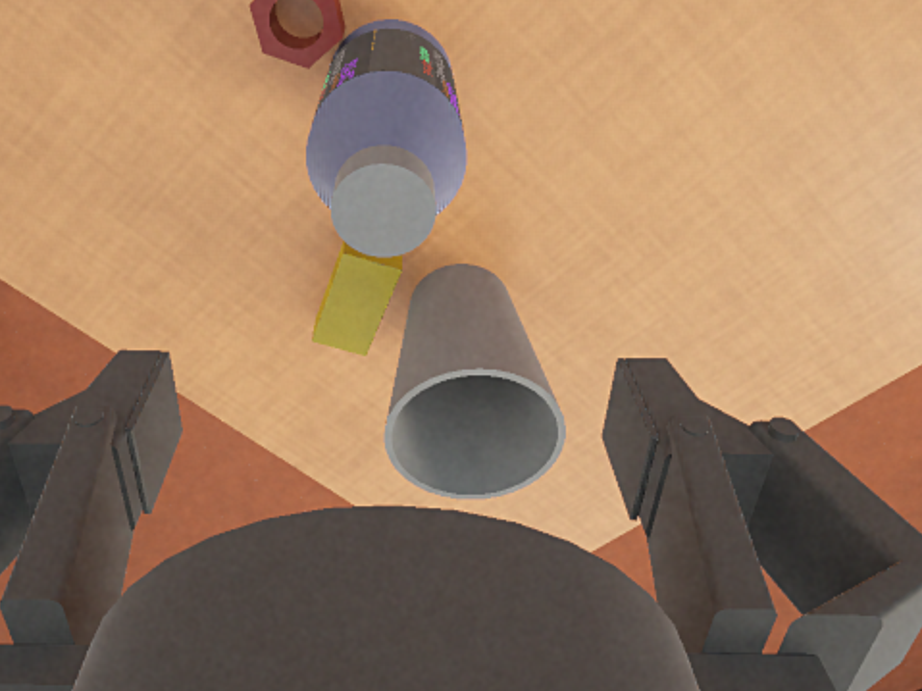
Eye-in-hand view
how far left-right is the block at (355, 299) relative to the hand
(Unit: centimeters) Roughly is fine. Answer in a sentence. Taken left-right from the claw, the block at (355, 299) is located 2 cm left.
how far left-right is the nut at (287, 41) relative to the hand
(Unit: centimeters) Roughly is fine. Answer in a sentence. Taken left-right from the claw, the nut at (287, 41) is located 4 cm left.
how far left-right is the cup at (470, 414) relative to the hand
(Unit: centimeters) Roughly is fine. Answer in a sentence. Taken left-right from the claw, the cup at (470, 414) is located 3 cm right.
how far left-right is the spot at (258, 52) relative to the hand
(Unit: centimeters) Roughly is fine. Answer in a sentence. Taken left-right from the claw, the spot at (258, 52) is located 6 cm left.
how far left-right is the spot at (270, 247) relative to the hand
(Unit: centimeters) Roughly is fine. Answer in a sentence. Taken left-right from the claw, the spot at (270, 247) is located 6 cm left.
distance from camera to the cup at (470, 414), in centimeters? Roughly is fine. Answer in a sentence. The camera is separated from the cup at (470, 414) by 33 cm.
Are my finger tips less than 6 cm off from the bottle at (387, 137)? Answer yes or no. No
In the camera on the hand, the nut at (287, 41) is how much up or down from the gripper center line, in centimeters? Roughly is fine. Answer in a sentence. On the wrist cam picture, the nut at (287, 41) is away from where the fingers aim, vertically, by 3 cm up.
